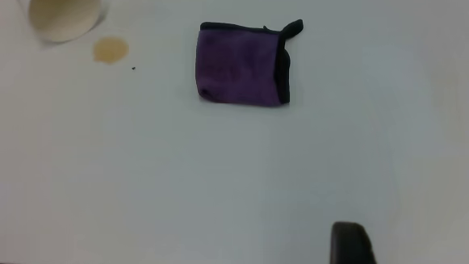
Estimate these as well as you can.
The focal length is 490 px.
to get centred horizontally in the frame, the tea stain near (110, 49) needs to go right.
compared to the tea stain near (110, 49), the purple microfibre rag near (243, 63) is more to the right in this shot.
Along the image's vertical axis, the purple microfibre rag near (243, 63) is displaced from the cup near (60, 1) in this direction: down.
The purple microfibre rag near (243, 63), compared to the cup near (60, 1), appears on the right side in the image.
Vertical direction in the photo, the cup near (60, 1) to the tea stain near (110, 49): down.
